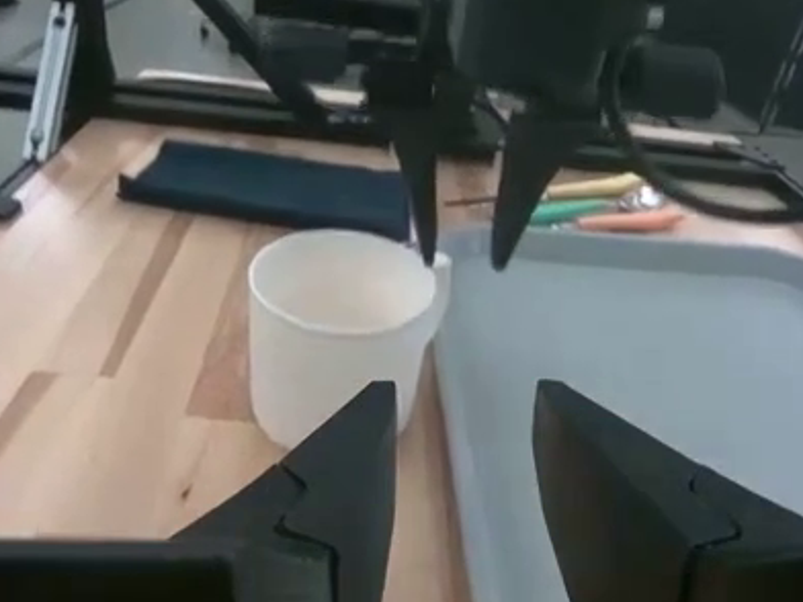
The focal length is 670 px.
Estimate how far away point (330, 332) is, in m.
0.275
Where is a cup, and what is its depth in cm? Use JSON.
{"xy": [347, 293], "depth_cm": 34.6}
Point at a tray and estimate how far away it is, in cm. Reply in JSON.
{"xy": [748, 355], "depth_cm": 45.2}
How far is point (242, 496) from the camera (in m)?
0.067
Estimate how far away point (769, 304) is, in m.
0.512
